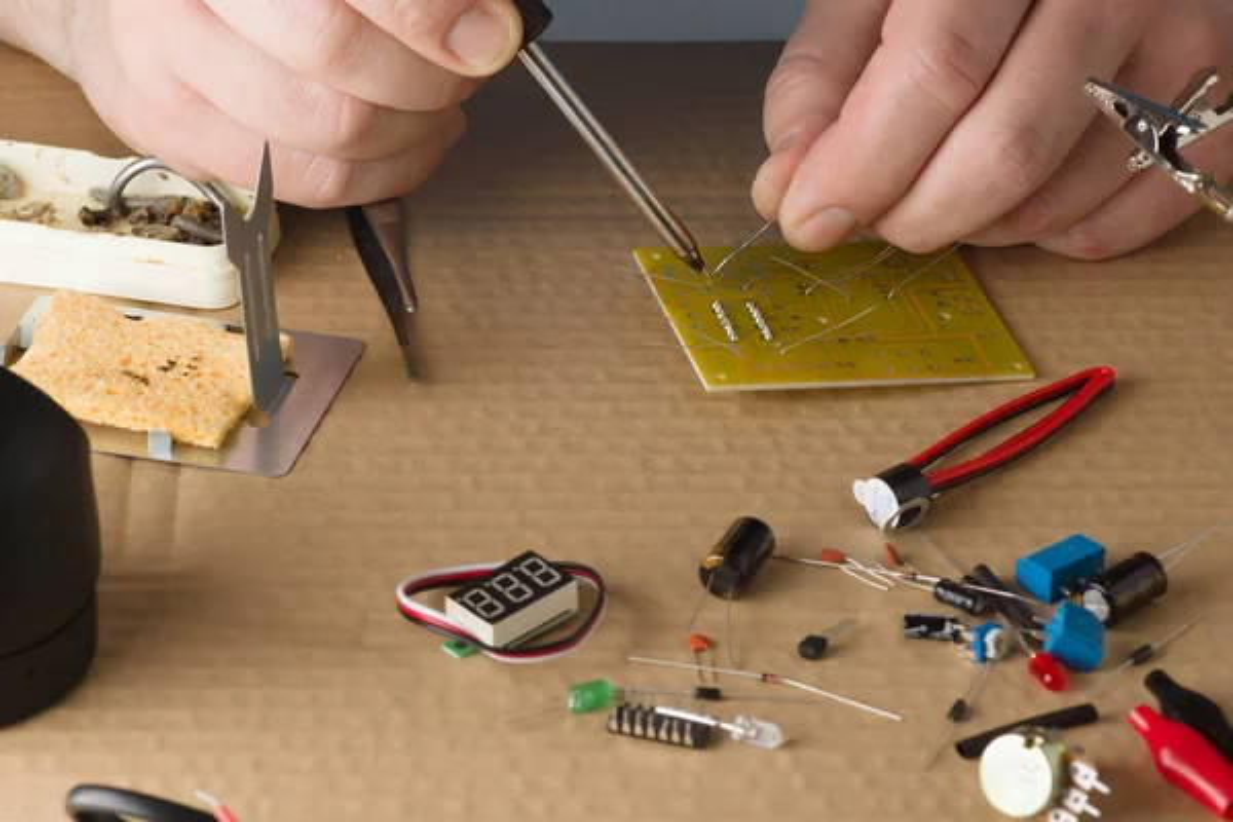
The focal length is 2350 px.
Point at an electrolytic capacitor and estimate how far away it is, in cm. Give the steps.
Position in the image: (1135, 582)
Opposite edges: (1088, 609), (1223, 520)
Apparent size = sqrt((1223 - 1088)**2 + (609 - 520)**2) = 162 px
Actual size ~ 3.1 cm
Depth = focal length * actual size / apparent size = 2350 * 3.1 / 162 = 45.0 cm
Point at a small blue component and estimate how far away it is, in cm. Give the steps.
Position in the image: (1059, 568)
Opposite edges: (1018, 584), (1104, 549)
Apparent size = sqrt((1104 - 1018)**2 + (584 - 549)**2) = 93 px
Actual size ~ 1.8 cm
Depth = focal length * actual size / apparent size = 2350 * 1.8 / 93 = 45.5 cm
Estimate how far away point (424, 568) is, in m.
0.453
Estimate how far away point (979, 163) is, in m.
0.514
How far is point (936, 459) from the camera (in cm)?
48.7
